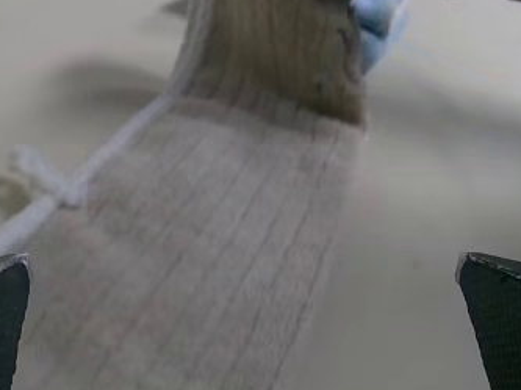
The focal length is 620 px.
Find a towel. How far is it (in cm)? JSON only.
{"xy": [219, 359], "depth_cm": 19.0}
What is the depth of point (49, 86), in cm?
32.8
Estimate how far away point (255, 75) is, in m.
0.353
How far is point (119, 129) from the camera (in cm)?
30.1
